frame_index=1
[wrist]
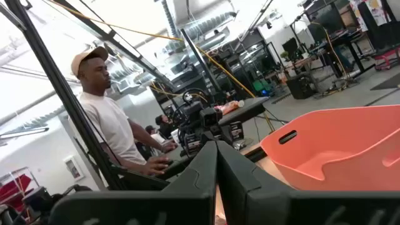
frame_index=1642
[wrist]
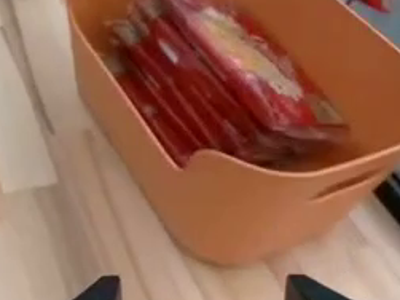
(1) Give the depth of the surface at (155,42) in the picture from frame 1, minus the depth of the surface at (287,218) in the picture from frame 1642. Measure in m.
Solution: 3.93 m
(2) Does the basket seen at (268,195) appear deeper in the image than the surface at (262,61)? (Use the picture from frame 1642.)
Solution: no
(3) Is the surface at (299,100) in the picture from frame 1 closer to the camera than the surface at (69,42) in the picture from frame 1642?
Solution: no
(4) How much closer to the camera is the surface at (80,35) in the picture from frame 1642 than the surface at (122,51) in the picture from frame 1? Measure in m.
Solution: 2.41 m
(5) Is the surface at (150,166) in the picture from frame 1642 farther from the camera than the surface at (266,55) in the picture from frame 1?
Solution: no
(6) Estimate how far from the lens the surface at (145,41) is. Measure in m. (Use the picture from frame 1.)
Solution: 3.97 m
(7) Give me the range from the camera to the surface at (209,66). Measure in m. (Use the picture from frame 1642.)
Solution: 0.38 m
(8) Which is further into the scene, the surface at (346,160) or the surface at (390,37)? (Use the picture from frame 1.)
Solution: the surface at (390,37)
